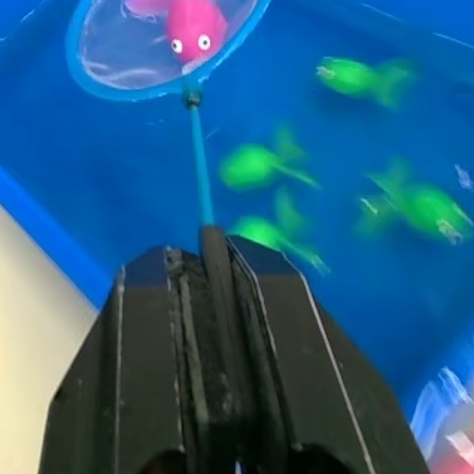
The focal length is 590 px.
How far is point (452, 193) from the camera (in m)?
0.221
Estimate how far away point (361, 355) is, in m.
0.063
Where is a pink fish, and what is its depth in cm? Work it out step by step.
Pixel: (196, 26)
Edge pixels: (168, 37), (220, 11)
Apparent size = √((220 - 168)² + (37 - 11)²) = 58 px
True size ≈ 1.8 cm
Distance = focal length × true size / apparent size = 590 × 1.8 / 58 = 18.3 cm
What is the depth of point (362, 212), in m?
0.225
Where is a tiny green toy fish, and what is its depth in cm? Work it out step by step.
Pixel: (252, 167)
Edge pixels: (222, 161), (302, 157)
Apparent size = √((302 - 222)² + (161 - 157)²) = 80 px
True size ≈ 3.3 cm
Distance = focal length × true size / apparent size = 590 × 3.3 / 80 = 24.3 cm
